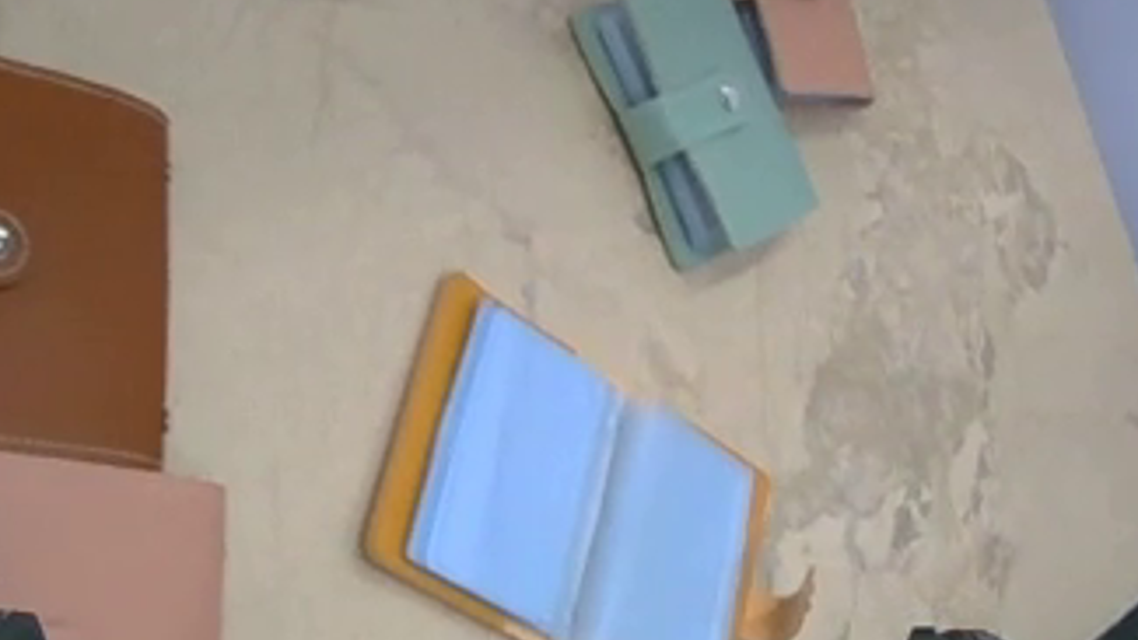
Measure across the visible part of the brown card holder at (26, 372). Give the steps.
Actual size: about 10.2 cm
Opposite edges: (13, 448), (36, 68)
Size in pixels = sqrt((36 - 13)^2 + (448 - 68)^2) = 381 px
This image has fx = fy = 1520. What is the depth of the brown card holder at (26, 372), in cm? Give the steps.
Distance from the camera = focal length * actual size / size in pixels = 1520 * 10.2 / 381 = 40.7 cm
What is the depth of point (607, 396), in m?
0.526
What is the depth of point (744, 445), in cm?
57.9
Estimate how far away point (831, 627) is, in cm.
59.2
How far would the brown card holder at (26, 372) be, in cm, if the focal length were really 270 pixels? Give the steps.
Distance from the camera = focal length * actual size / size in pixels = 270 * 10.2 / 381 = 7.2 cm
